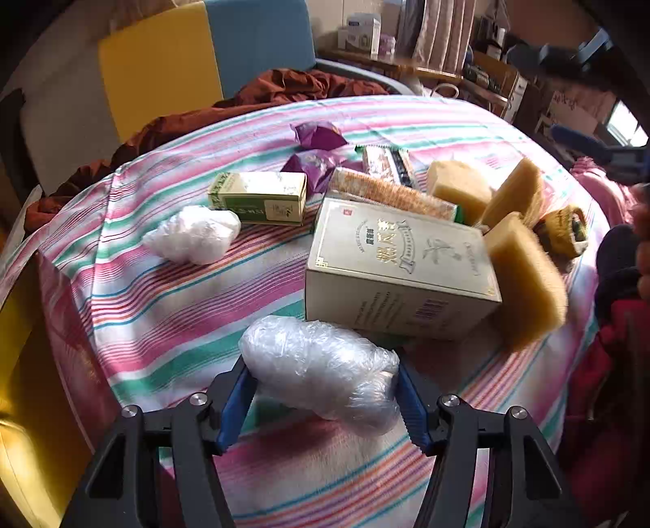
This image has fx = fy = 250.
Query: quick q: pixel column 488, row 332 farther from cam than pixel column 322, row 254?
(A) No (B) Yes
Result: B
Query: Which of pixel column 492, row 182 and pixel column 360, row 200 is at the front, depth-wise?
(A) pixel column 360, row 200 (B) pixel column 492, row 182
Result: A
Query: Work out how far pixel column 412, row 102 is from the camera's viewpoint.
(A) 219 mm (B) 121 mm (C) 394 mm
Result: C
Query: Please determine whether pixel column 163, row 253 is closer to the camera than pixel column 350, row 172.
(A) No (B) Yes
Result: B
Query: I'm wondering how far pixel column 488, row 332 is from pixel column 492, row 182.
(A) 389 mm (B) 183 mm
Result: B
